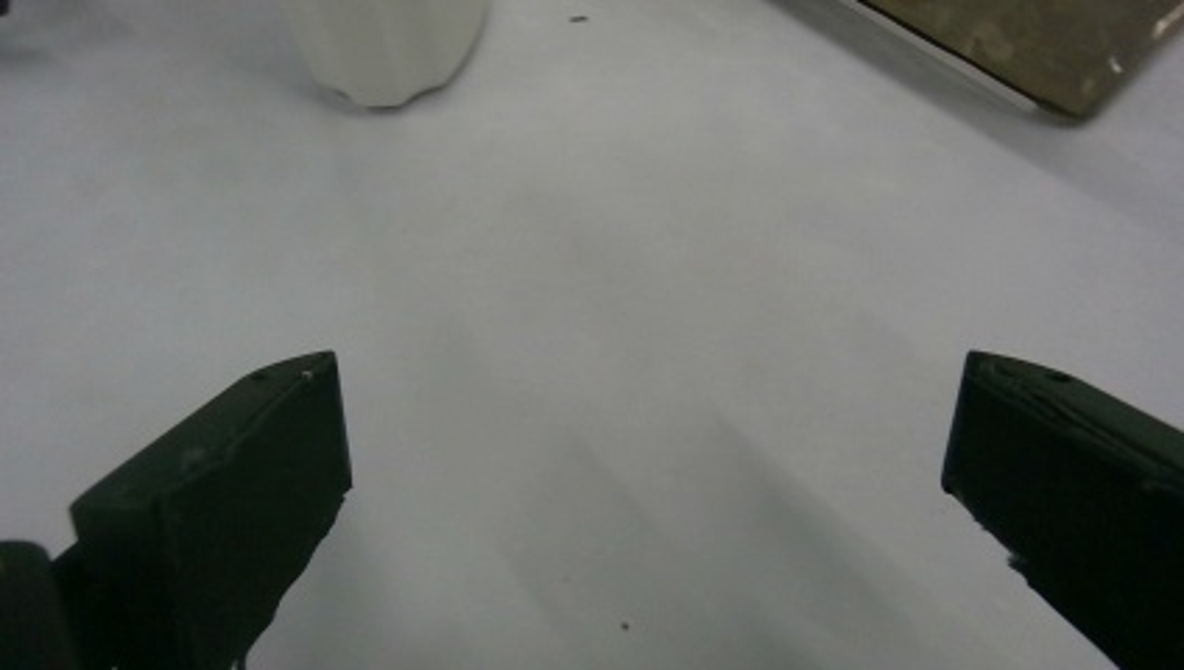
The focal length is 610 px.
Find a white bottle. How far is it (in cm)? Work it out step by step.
Location: (383, 48)
Opposite edges: (302, 53), (467, 53)
Apparent size = 467 − 302 = 165 px
Actual size ≈ 4.6 cm
Distance = focal length × actual size ÷ apparent size = 610 × 4.6 ÷ 165 = 17.0 cm
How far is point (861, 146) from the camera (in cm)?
17.4
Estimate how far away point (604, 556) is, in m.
0.122
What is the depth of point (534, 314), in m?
0.148
